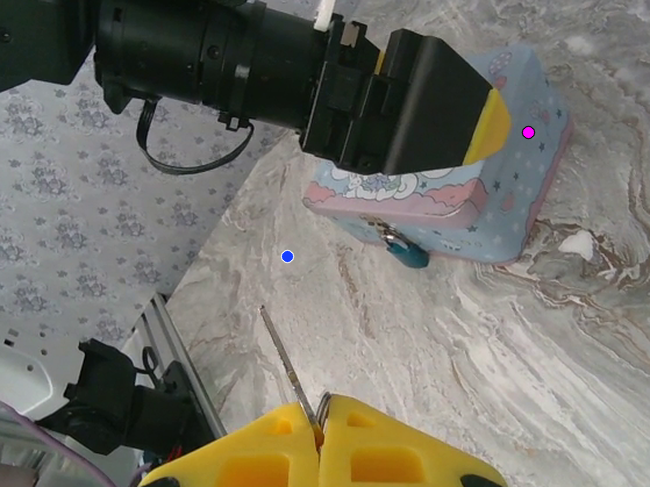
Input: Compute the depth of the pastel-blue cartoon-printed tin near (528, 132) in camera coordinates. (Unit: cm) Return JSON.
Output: {"result_cm": 29.2}
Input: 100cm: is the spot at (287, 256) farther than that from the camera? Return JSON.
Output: {"result": false}
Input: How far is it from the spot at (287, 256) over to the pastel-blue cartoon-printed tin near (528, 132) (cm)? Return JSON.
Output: {"result_cm": 30.0}
